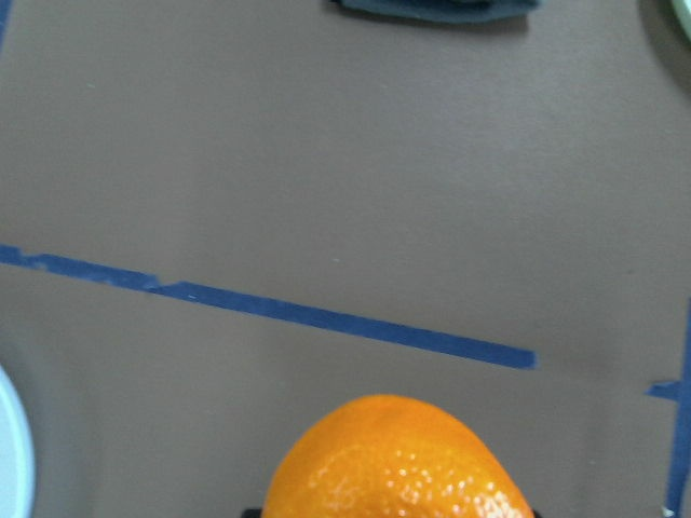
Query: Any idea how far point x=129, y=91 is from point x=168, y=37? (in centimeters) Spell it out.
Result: four centimetres
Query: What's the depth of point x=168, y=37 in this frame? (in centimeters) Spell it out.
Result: twenty-eight centimetres
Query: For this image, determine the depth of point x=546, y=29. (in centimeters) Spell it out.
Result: twenty-six centimetres
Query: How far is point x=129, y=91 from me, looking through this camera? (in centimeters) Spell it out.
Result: twenty-eight centimetres
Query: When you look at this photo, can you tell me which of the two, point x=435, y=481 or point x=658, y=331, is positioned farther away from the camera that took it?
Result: point x=658, y=331
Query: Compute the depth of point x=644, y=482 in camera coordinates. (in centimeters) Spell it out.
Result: twenty-three centimetres
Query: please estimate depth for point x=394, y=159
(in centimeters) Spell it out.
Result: twenty-six centimetres
